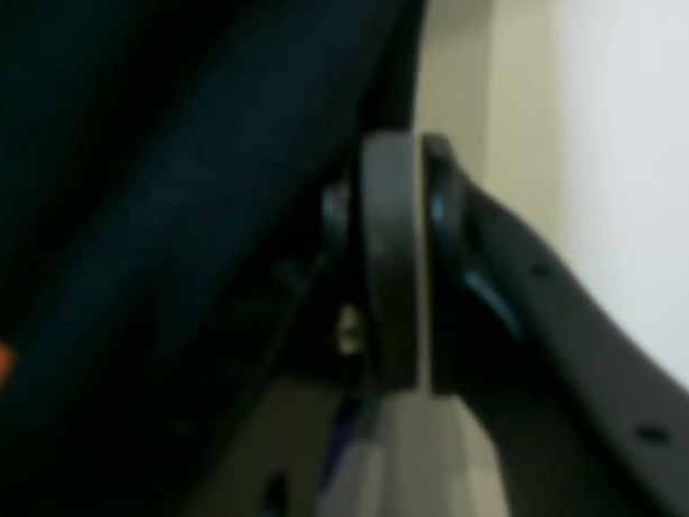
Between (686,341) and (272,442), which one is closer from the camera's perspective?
(272,442)

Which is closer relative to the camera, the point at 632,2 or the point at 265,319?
the point at 265,319

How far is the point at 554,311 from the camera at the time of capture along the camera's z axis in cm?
7.3

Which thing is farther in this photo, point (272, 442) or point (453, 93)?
point (453, 93)

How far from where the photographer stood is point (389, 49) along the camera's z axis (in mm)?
117

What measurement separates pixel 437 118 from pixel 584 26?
0.035m

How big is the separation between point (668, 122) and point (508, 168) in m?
0.033

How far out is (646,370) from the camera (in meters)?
0.064

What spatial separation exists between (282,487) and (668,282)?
8.2cm

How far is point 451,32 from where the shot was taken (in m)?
0.125

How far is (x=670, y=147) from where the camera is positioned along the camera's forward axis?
11.3 cm

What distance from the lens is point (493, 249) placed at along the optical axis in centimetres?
8.6

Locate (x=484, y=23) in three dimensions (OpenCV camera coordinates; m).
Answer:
(0.030, -0.049, 0.123)

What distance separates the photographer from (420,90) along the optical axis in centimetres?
12.5

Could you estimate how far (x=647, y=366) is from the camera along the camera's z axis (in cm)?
6.5

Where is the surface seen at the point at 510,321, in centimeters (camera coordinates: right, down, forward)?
(2.1, 0.8, 7.6)

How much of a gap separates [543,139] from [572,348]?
2.54 inches

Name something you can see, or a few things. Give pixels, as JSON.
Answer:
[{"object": "T-shirt", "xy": [32, 103]}]
